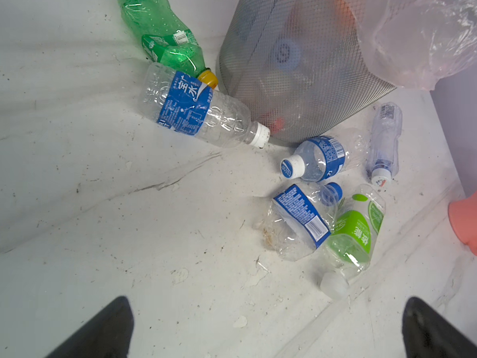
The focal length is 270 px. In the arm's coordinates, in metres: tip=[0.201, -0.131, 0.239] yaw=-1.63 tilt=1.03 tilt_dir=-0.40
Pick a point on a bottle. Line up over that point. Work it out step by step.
Bottle: pixel (185, 105)
Going straight down, the gripper lands at: (156, 313)
Error right in the image ~ -0.012 m, ignoring height (the point only appears right of the landing spot because of the viewpoint)
Error up in the image ~ 0.196 m
Image right, in the arm's axes = (cos(yaw), sin(yaw)) = (cos(-1.63), sin(-1.63)) = (-0.059, -0.998)
Image up, in the arm's axes = (-sin(yaw), cos(yaw)) = (0.998, -0.059)
Move = error right * image right + error up * image up = -0.012 * (-0.059, -0.998) + 0.196 * (0.998, -0.059) = (0.196, 0.000) m
New position = tip + move = (0.201, -0.131) + (0.196, 0.000) = (0.397, -0.131) m
Distance to move = sqrt(0.196**2 + 0.000**2) = 0.196 m
Lined up to begin with (within 0.02 m)? 0.196 >= 0.02, so no
